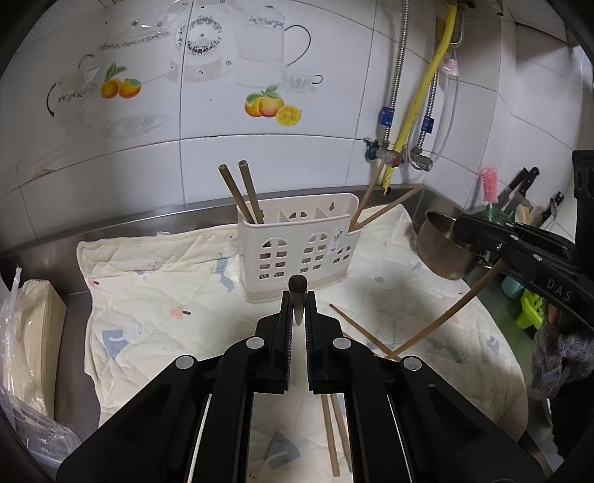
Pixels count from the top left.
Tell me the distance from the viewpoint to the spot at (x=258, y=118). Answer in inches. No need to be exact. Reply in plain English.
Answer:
Relative to the camera, the spot at (x=258, y=118) sits at a depth of 13 in.
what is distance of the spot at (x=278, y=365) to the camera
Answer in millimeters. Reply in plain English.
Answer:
From the lens, the spot at (x=278, y=365) is about 71 mm away.
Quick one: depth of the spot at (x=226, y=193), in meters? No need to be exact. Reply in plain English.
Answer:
From where the picture was taken, the spot at (x=226, y=193) is about 0.37 m away.
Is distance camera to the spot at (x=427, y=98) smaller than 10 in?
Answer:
No
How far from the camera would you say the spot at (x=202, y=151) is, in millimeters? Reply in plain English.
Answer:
The camera sees the spot at (x=202, y=151) at a depth of 312 mm.
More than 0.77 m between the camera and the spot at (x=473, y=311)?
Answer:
No
